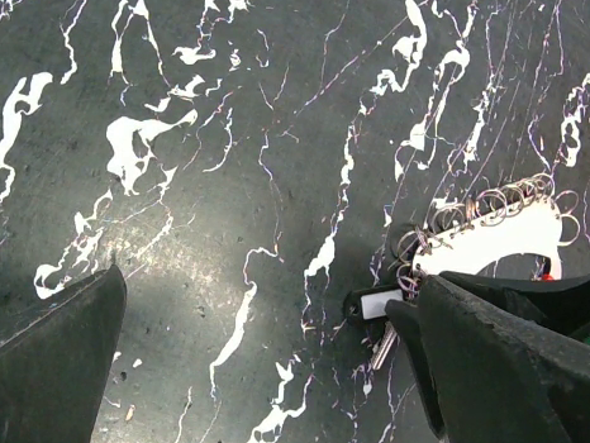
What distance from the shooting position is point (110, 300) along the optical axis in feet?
0.441

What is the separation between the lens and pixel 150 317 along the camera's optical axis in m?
0.248

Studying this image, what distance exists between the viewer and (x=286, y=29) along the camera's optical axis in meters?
0.297

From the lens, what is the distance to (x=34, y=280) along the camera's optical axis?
22.6 centimetres

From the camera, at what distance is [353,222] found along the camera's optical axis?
0.308 meters

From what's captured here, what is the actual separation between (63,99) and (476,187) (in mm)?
272

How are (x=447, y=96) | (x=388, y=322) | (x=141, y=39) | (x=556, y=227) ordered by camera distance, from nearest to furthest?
(x=141, y=39) < (x=388, y=322) < (x=447, y=96) < (x=556, y=227)

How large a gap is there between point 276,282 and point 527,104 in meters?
0.252

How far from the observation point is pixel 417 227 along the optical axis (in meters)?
0.327

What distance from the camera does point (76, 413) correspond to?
11.3 cm

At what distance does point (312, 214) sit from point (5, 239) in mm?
161

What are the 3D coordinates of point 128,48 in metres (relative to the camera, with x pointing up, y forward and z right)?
(0.090, 0.254, -0.087)

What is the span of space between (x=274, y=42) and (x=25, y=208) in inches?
6.50

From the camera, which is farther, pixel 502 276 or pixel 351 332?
pixel 502 276

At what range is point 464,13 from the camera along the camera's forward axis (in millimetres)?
366

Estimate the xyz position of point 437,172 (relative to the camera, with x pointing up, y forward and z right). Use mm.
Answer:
(33, 341, 97)

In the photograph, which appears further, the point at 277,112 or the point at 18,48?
the point at 277,112

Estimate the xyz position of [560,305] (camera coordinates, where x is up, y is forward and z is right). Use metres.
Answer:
(-0.040, 0.239, 0.125)

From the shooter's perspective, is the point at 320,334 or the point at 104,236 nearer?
the point at 104,236

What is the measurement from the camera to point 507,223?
364 mm

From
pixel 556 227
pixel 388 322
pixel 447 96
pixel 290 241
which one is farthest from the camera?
pixel 556 227

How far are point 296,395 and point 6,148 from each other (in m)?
0.198

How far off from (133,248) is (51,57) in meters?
0.102
